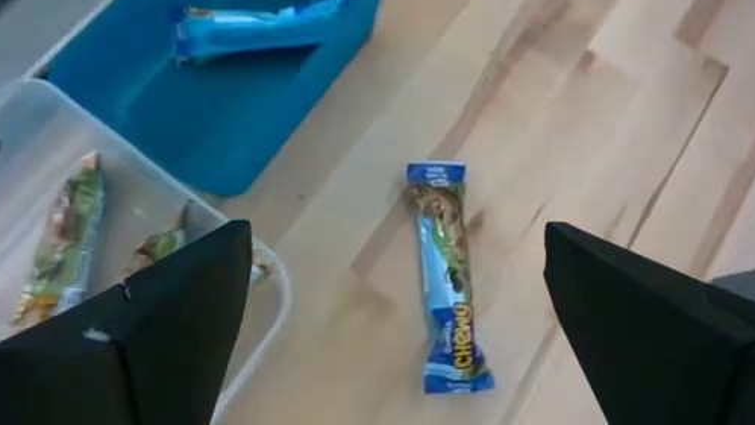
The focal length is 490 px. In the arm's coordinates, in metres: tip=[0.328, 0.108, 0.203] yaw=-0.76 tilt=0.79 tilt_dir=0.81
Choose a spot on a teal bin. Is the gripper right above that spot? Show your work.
Teal bin: pixel (243, 59)
Spot straight below the gripper: (372, 331)
Gap right in the picture ~ -0.089 m
Gap up in the picture ~ 0.183 m
Picture right, in the arm's axes = (cos(yaw), sin(yaw)) = (cos(-0.76), sin(-0.76)) = (0.725, -0.689)
Picture up, in the arm's axes = (-sin(yaw), cos(yaw)) = (0.689, 0.725)
Move = gap right * picture right + gap up * picture up = -0.089 * (0.725, -0.689) + 0.183 * (0.689, 0.725) = (0.062, 0.194) m
New position = tip + move = (0.328, 0.108) + (0.062, 0.194) = (0.390, 0.302) m
Distance to move = sqrt(0.062**2 + 0.194**2) = 0.204 m
Lined up (within 0.02 m)? 0.204 >= 0.02, so no
